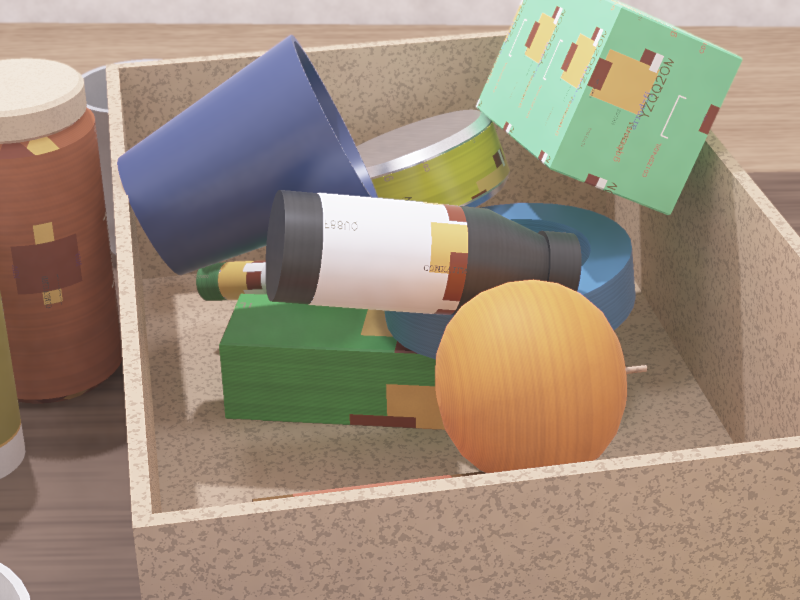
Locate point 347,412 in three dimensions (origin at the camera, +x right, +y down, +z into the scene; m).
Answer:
(-0.023, 0.050, 0.759)

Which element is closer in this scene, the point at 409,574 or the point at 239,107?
the point at 409,574

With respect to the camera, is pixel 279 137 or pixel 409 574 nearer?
pixel 409 574

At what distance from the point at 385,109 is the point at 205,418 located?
194 mm

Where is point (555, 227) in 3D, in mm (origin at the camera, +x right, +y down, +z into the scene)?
(71, -33, 777)

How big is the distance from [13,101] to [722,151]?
0.993ft

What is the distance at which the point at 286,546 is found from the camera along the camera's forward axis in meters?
0.520

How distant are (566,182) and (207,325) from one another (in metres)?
0.206

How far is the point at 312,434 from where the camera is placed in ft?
2.484

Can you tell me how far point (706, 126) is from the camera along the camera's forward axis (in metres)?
0.715

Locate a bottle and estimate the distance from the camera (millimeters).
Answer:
(403, 253), 659 millimeters

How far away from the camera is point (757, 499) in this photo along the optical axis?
54.2cm

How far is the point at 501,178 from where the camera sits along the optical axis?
793mm

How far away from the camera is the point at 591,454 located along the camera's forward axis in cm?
62.7

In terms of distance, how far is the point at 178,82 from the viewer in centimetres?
83.8

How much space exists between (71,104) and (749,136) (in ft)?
7.313

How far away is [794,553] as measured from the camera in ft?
1.824

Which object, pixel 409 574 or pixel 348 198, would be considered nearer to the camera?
pixel 409 574

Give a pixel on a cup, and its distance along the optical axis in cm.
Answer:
(240, 161), 69.3 cm
